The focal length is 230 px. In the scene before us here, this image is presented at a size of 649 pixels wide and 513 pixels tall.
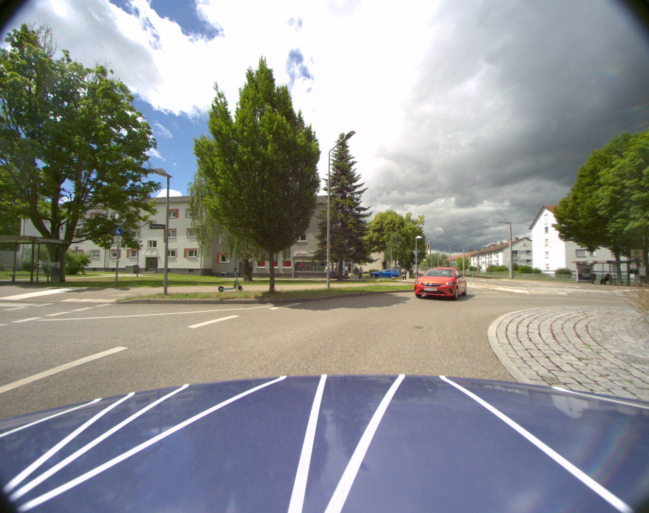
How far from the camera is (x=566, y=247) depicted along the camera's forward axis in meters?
44.3

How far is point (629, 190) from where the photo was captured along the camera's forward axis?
1801cm

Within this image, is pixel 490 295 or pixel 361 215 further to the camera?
pixel 361 215

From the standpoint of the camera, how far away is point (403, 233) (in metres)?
45.6

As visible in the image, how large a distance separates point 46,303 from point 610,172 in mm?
37096

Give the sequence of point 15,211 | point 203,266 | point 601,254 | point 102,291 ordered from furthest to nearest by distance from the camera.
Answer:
point 601,254, point 203,266, point 15,211, point 102,291

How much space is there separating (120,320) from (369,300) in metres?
8.28

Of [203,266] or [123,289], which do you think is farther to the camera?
[203,266]

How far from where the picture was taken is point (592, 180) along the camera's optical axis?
23072mm

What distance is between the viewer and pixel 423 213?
62.5m

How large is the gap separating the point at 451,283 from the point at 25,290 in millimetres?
19667

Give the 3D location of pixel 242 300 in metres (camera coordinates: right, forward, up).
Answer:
(-3.36, 9.38, -1.77)

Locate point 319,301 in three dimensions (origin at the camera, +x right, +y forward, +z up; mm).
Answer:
(-232, 9794, -1901)

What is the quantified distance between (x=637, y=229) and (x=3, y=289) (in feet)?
130

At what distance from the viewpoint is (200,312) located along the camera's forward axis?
7.74m

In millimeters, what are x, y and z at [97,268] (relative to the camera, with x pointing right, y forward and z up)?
(-34018, 34458, -1846)

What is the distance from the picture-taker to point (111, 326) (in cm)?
591

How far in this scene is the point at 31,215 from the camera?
48.4ft

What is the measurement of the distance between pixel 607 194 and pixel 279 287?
27.2 metres

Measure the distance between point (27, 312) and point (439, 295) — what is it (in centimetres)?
1575

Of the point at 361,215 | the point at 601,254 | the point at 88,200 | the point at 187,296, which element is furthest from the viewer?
the point at 601,254

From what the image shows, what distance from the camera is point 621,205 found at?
60.9ft

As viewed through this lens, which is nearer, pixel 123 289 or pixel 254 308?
pixel 254 308
